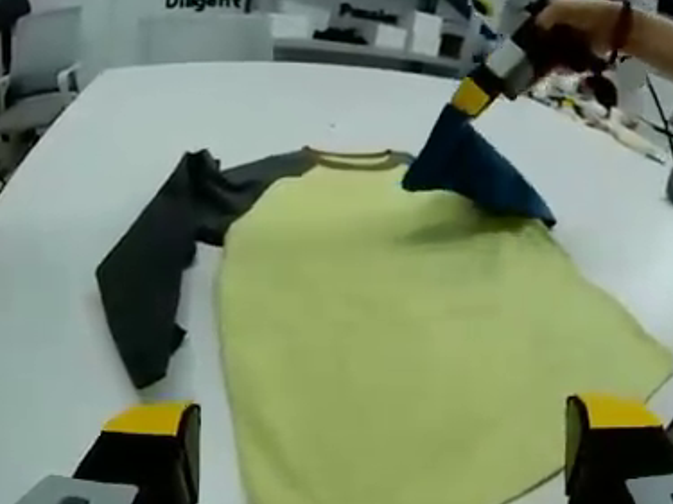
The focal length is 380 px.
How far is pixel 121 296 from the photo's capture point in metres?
0.23

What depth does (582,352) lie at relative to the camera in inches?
10.04

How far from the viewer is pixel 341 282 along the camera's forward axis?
0.966ft

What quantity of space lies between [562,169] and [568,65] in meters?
0.41

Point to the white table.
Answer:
[18,343]

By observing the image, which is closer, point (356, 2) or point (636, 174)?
point (636, 174)

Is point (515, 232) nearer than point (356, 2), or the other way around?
point (515, 232)

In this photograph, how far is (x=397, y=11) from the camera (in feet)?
8.60

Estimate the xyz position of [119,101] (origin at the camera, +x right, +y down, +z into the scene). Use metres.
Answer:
(-0.428, -0.283, 0.611)

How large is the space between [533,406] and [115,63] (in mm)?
2793

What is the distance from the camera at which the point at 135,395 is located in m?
0.19

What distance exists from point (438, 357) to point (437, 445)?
0.07 meters

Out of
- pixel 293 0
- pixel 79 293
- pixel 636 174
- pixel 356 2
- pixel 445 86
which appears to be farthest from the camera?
pixel 356 2

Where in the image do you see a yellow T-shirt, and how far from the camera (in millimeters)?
(395, 343), 251 millimeters

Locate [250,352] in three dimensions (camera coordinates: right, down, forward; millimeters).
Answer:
(-54, 63, 230)

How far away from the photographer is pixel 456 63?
2414 millimetres

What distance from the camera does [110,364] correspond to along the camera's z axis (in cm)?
20.1

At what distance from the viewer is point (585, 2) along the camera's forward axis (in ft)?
0.79

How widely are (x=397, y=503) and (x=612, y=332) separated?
10.03 inches
